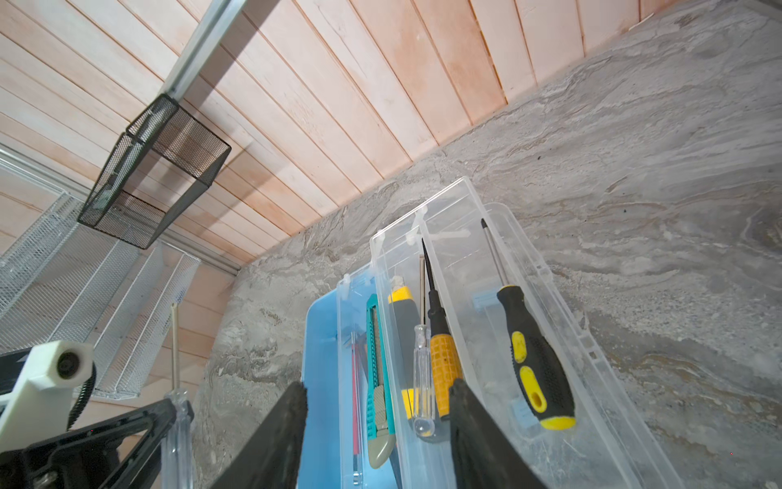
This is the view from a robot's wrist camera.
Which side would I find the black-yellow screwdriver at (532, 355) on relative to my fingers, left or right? right
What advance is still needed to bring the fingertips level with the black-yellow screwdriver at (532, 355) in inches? 2.2
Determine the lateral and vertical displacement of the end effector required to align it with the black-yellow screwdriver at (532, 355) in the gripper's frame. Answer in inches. 3.9 right, 1.8 down
